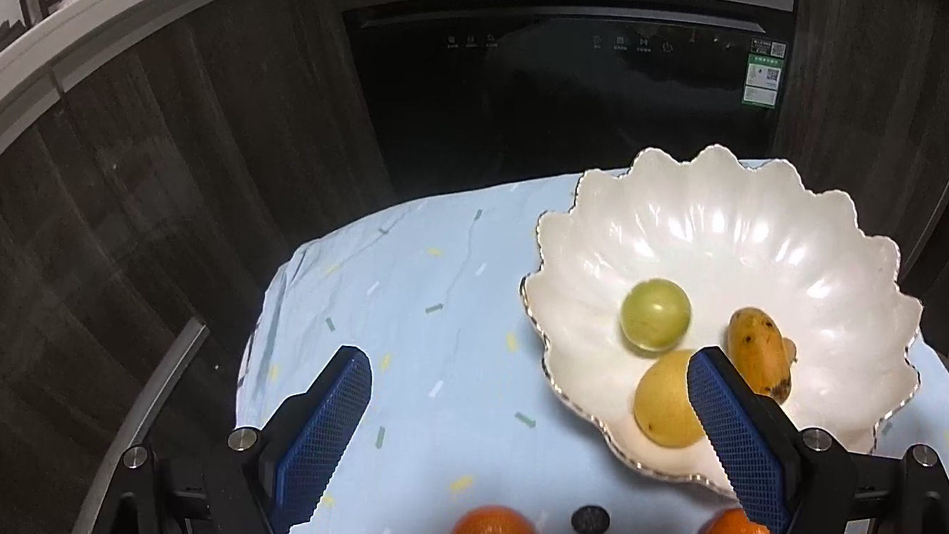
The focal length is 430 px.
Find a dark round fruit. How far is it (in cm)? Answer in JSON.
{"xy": [591, 521], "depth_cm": 20.1}
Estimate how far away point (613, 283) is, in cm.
32.3
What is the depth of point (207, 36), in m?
0.358
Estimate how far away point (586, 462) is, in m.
0.237
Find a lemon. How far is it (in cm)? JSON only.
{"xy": [664, 405], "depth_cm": 20.8}
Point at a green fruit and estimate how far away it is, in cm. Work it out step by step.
Position in the image: (655, 316)
Endpoints: (635, 351), (673, 282)
Size in the image = √((673 − 635)² + (351 − 282)²) = 79 px
Physical size ≈ 5.1 cm
Depth = focal length × physical size / size in the image = 430 × 5.1 / 79 = 27.8 cm
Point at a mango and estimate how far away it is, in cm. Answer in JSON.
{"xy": [759, 353], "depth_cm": 22.2}
